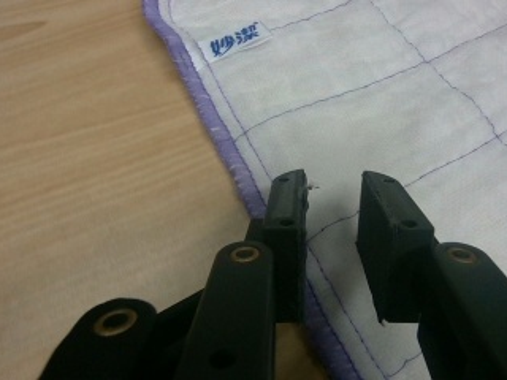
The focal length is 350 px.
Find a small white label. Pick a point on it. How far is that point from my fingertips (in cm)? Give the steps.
Where the fingertips would meet: pixel (330, 213), depth ≈ 11.4 cm
Small white label: pixel (252, 35), depth ≈ 15.2 cm
Forward = object depth − fingertip depth = 15.2 − 11.4 = 3.8 cm
Right of the fingertips ≈ -3.1 cm
Down from the fingertips ≈ -7.6 cm
Total distance = √(forward² + right² + down²) = √(3.8² + (-3.1)² + (-7.6)²) = 9.0 cm
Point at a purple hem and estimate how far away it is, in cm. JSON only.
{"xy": [331, 352], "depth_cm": 9.3}
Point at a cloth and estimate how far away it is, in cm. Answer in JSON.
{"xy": [465, 97], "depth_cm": 14.3}
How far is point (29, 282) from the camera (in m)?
0.099
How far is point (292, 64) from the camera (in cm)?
14.6
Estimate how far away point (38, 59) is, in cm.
13.7
